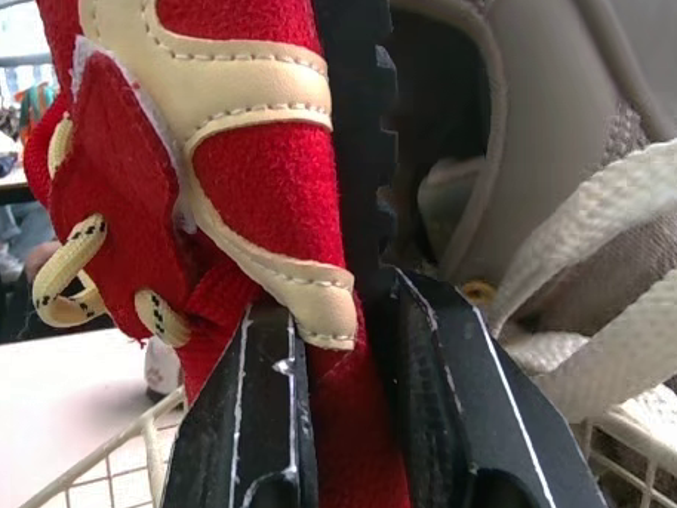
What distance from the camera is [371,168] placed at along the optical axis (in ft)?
0.268

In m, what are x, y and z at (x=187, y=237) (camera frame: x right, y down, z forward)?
(-0.022, -0.002, 0.084)

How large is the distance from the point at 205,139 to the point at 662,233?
0.255ft

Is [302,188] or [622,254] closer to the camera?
[302,188]

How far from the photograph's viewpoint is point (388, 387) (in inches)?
3.43

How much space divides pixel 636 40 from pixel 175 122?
0.084 meters

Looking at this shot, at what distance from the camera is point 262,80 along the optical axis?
71 mm

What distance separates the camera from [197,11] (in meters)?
0.071

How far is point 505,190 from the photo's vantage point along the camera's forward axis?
105 mm

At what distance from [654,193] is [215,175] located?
0.064 metres

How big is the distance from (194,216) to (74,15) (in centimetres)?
3.3

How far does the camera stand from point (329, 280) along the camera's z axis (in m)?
0.076

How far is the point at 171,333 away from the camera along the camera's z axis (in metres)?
0.093

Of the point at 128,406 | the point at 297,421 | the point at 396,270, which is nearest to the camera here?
the point at 297,421

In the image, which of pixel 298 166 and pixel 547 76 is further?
pixel 547 76

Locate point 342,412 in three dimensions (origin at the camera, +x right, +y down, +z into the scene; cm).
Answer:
(0.1, 2.2, 8.3)

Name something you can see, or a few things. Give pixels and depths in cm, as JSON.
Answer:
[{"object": "red shoe", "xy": [214, 101], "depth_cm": 7.2}]

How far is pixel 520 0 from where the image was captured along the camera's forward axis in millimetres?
103
